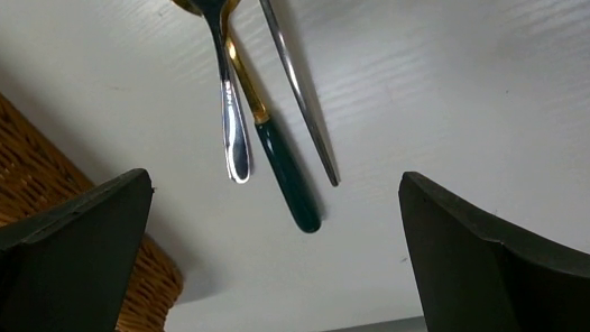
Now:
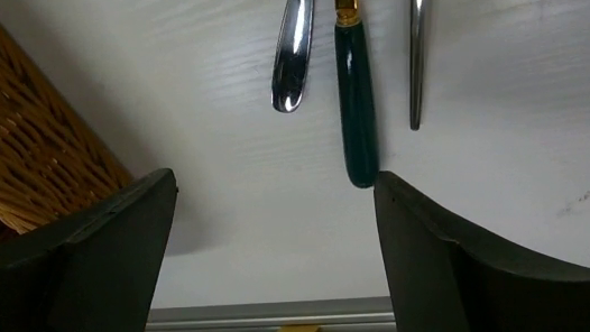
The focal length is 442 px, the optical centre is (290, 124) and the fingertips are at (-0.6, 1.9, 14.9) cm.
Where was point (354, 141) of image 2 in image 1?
[293, 199]
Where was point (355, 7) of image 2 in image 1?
[263, 109]
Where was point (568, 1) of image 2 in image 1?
[404, 89]
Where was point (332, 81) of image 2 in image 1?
[264, 159]
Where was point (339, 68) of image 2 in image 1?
[265, 151]
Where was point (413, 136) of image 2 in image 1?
[336, 190]
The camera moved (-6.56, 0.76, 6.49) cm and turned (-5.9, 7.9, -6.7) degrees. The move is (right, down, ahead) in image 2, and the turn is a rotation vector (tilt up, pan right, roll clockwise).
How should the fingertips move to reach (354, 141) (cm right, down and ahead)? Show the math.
Match in image 1: (293, 199)
Lens distortion: small
With the camera's turn undone = (293, 199) rotated by (5.9, -7.9, 6.7) degrees = (226, 150)
Parallax in x = 226 - 354 = -128 px
Pixels from centre = 226 - 290 = -64 px
Depth = (focal length * move right - pixels from centre * move ahead) / parallax = (442 * (-6.56) - (-64) * 6.49) / (-128) = (-2899.52 - (-415.36)) / (-128) = -2484.16 / (-128) = 19.4 cm
Right of the camera = (x - centre x) * depth / focal length = (354 - 290) * 19.4 / 442 = 2.8 cm
Down from the camera = (y - centre y) * depth / focal length = (141 - 124) * 19.4 / 442 = 0.7 cm
From the fingertips = (right, down, depth) - fingertips = (2.8, 0.7, 19.4) - (-0.6, 1.9, 14.9) = (3.4, -1.2, 4.5) cm
If I closed now, would that point be between the fingertips? no
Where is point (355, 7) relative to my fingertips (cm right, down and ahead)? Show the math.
Match in image 1: (263, 109)
Lens distortion: small
With the camera's turn undone = (263, 109) rotated by (5.9, -7.9, 6.7) degrees = (205, 56)
Parallax in x = 205 - 355 = -150 px
Pixels from centre = 205 - 290 = -85 px
Depth = (focal length * move right - pixels from centre * move ahead) / parallax = (442 * (-6.56) - (-85) * 6.49) / (-150) = (-2899.52 - (-551.65)) / (-150) = -2347.87 / (-150) = 15.7 cm
Right of the camera = (x - centre x) * depth / focal length = (355 - 290) * 15.7 / 442 = 2.3 cm
Down from the camera = (y - centre y) * depth / focal length = (7 - 124) * 15.7 / 442 = -4.2 cm
From the fingertips = (right, down, depth) - fingertips = (2.3, -4.2, 15.7) - (-0.6, 1.9, 14.9) = (2.9, -6.1, 0.8) cm
If I closed now, would that point be between the fingertips? no
